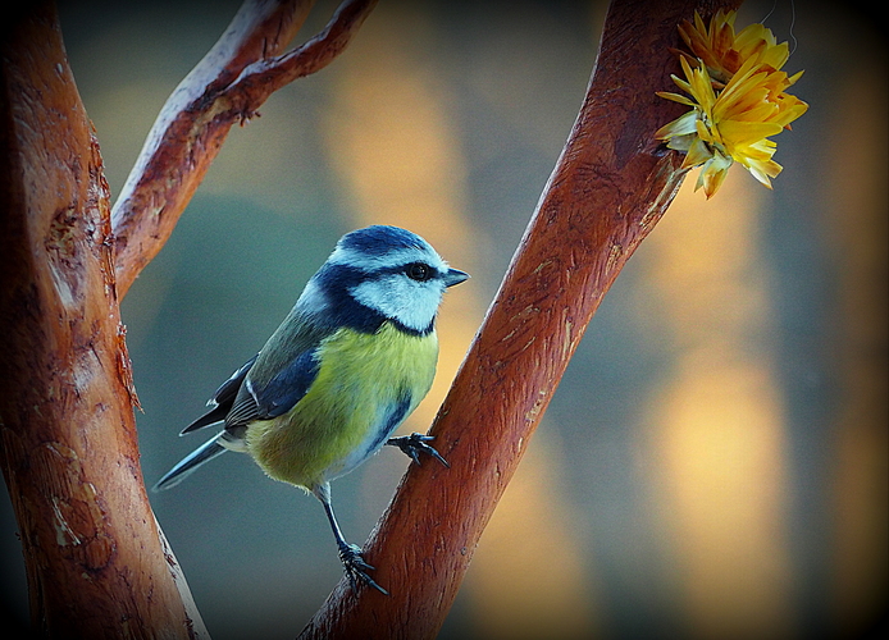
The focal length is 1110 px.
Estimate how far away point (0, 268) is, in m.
0.222
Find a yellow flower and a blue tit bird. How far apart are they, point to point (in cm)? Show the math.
Yellow flower: pixel (730, 101), depth ≈ 25.4 cm
Blue tit bird: pixel (337, 371), depth ≈ 27.8 cm
Offset across the image ≈ 11.2 cm
Depth offset = 27.8 − 25.4 = 2.4 cm
Distance = √(offset across the image² + depth offset²) = √(11.2² + 2.4²) = 11.5 cm
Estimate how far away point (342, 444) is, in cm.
27.9
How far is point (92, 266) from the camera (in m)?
0.237
